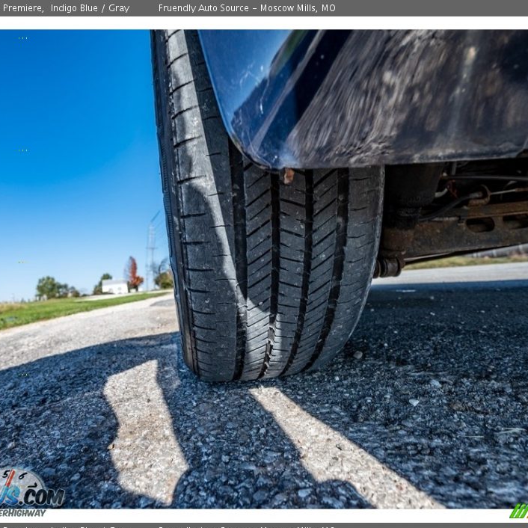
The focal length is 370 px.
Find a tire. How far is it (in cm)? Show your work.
Position in the image: (256, 237)
Edges: (160, 31), (315, 366)
Span in pixels = √((315 - 160)² + (366 - 31)²) = 369 px
True span ≈ 40.0 cm
Distance from the camera = focal length · true span / span in pixels = 370 · 40.0 / 369 = 40.1 cm
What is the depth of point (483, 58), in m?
0.237
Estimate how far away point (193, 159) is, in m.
0.360
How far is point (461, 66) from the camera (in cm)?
23.9
